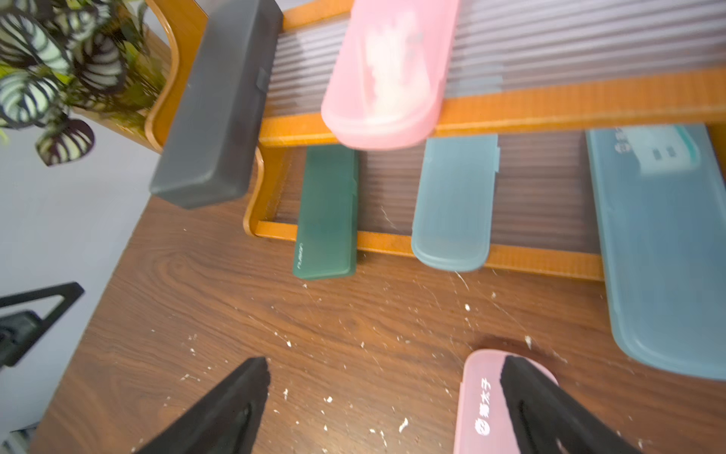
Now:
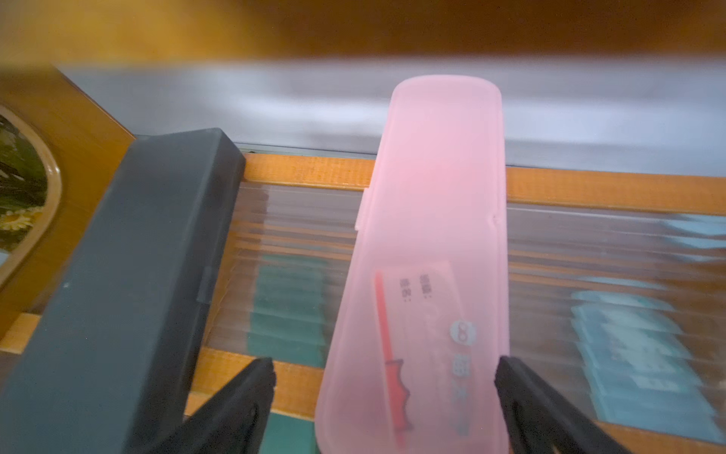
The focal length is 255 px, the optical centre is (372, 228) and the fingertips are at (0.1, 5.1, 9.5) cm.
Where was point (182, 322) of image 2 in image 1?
[249, 97]
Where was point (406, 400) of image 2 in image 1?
[374, 84]
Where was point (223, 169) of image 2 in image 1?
[266, 11]
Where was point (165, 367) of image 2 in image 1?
[243, 117]
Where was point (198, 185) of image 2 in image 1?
[249, 20]
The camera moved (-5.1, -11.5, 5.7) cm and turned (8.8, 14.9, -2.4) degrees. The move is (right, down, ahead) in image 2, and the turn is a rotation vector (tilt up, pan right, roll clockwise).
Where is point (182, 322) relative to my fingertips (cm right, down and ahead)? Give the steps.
Same point in image 1: (249, 97)
Lens distortion: small, but non-square pixels can throw off triangulation
Depth by eye ≈ 12.2 cm
Right of the camera ≈ -9.2 cm
Down from the camera ≈ 4.2 cm
Offset = (right, down, depth) - fingertips = (-9.2, 4.2, 12.2) - (0.1, 5.1, 9.5) = (-9.3, -0.9, 2.7) cm
Between the fingers? no
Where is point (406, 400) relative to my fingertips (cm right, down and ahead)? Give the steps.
Same point in image 1: (374, 84)
Lens distortion: small, but non-square pixels can throw off triangulation
Depth by eye ≈ 10.2 cm
Right of the camera ≈ 1.3 cm
Down from the camera ≈ 6.4 cm
Offset = (right, down, depth) - fingertips = (1.3, 6.4, 10.2) - (0.1, 5.1, 9.5) = (1.2, 1.3, 0.7) cm
Between the fingers? maybe
